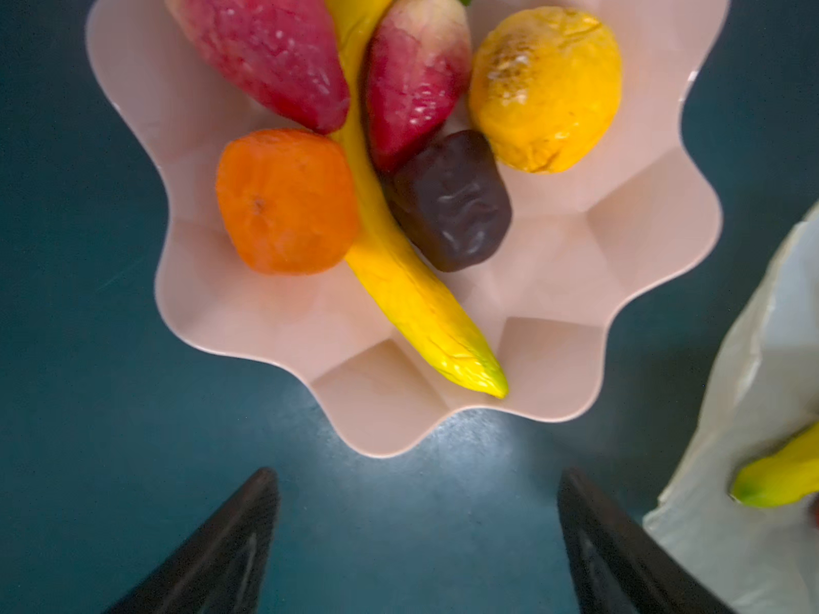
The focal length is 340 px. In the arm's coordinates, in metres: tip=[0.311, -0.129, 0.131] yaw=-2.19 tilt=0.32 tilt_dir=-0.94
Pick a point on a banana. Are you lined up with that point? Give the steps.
Banana: at (410, 287)
Going straight down, the gripper lands at: (397, 377)
Gap right in the picture ≈ 0.007 m
Gap up in the picture ≈ 0.044 m
Picture right, in the arm's axes = (cos(yaw), sin(yaw)) = (cos(-2.19), sin(-2.19)) = (-0.580, -0.814)
Picture up, in the arm's axes = (-sin(yaw), cos(yaw)) = (0.814, -0.580)
Move = gap right · picture right + gap up · picture up = 0.007 · (-0.580, -0.814) + 0.044 · (0.814, -0.580) = (0.032, -0.031) m
Target = tip + move = (0.311, -0.129) + (0.032, -0.031) = (0.343, -0.160) m
Distance to move = √(0.032² + (-0.031)²) = 0.045 m
Lined up (within 0.02 m)? 0.045 ≥ 0.02, so no
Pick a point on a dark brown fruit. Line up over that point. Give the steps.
Dark brown fruit: at (451, 203)
Going straight down, the gripper lands at: (397, 377)
Gap right in the picture ≈ 0.023 m
Gap up in the picture ≈ 0.079 m
Picture right, in the arm's axes = (cos(yaw), sin(yaw)) = (cos(-2.19), sin(-2.19)) = (-0.580, -0.814)
Picture up, in the arm's axes = (-sin(yaw), cos(yaw)) = (0.814, -0.580)
Move = gap right · picture right + gap up · picture up = 0.023 · (-0.580, -0.814) + 0.079 · (0.814, -0.580) = (0.051, -0.065) m
Target = tip + move = (0.311, -0.129) + (0.051, -0.065) = (0.362, -0.194) m
Distance to move = √(0.051² + (-0.065)²) = 0.083 m
Lined up before the move (within 0.02 m)? 0.083 ≥ 0.02, so no
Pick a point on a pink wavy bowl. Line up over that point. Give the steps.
Pink wavy bowl: at (648, 239)
Going straight down, the gripper lands at: (397, 377)
Gap right in the picture ≈ 0.127 m
Gap up in the picture ≈ 0.065 m
Picture right, in the arm's axes = (cos(yaw), sin(yaw)) = (cos(-2.19), sin(-2.19)) = (-0.580, -0.814)
Picture up, in the arm's axes = (-sin(yaw), cos(yaw)) = (0.814, -0.580)
Move = gap right · picture right + gap up · picture up = 0.127 · (-0.580, -0.814) + 0.065 · (0.814, -0.580) = (-0.021, -0.141) m
Target = tip + move = (0.311, -0.129) + (-0.021, -0.141) = (0.290, -0.270) m
Distance to move = √((-0.021)² + (-0.141)²) = 0.143 m
Lined up before the move (within 0.02 m)? 0.143 ≥ 0.02, so no
